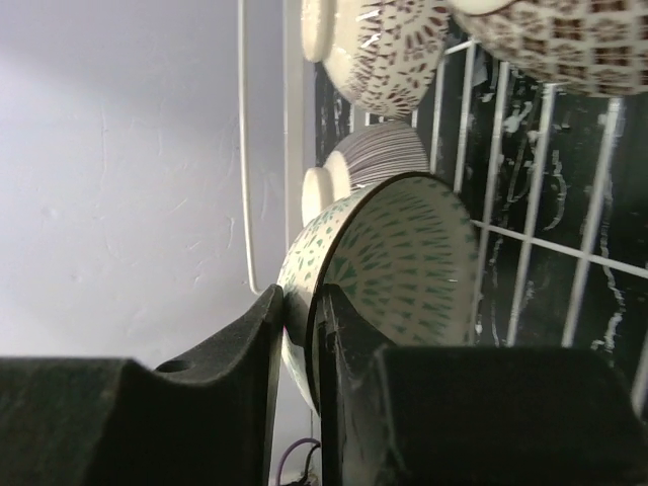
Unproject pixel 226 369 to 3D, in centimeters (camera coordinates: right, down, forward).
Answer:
(-1.6, 2.0, 6.6)

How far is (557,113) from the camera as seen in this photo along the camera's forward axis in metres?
0.193

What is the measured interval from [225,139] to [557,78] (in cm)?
58.4

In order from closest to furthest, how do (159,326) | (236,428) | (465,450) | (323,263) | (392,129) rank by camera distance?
1. (465,450)
2. (236,428)
3. (323,263)
4. (392,129)
5. (159,326)

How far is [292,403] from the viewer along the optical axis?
0.819 m

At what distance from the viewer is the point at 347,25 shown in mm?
210

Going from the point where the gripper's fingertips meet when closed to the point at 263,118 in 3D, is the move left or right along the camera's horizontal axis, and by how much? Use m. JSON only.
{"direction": "left", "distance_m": 0.091}

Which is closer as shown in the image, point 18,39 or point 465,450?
point 465,450

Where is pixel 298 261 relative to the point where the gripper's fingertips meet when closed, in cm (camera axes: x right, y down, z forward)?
(-0.2, -1.1, -0.2)

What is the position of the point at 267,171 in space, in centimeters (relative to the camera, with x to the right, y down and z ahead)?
(-9.6, -12.6, 66.9)

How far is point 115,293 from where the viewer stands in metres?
0.666

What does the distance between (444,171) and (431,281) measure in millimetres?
115

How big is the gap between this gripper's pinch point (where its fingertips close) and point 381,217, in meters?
0.060

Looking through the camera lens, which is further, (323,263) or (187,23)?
(187,23)

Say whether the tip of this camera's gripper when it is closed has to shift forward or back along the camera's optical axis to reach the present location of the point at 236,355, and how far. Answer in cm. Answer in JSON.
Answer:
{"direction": "back", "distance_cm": 7.2}

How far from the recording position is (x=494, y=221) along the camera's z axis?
242mm

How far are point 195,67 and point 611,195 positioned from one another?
590mm

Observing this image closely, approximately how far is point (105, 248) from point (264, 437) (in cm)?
66.0

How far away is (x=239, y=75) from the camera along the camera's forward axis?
617mm

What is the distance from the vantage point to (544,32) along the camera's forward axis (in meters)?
0.097

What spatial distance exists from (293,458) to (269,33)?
2.682ft

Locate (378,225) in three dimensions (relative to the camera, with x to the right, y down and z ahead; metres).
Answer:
(0.025, -0.010, 0.190)

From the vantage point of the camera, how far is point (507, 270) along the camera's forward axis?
234 mm

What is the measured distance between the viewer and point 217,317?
2.371 ft

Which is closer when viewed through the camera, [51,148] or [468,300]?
[468,300]

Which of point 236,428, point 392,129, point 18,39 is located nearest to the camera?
point 236,428

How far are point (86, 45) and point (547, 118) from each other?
0.615 m
